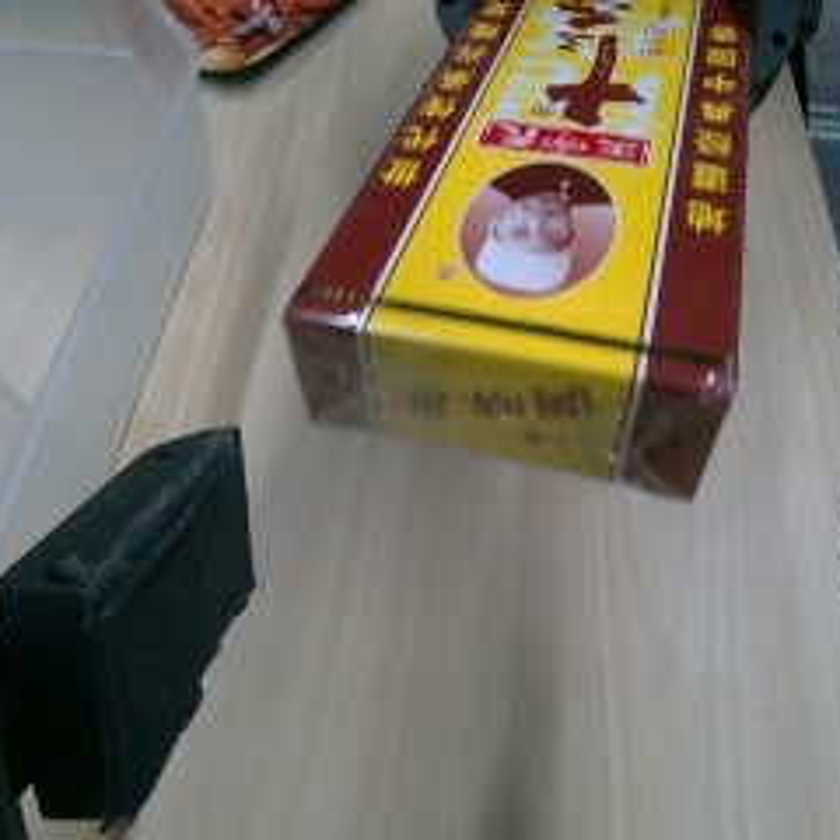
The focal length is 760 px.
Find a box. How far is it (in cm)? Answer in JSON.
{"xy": [516, 306], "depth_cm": 11.2}
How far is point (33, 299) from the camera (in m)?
0.233
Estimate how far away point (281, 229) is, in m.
0.256
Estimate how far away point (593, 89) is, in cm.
14.3
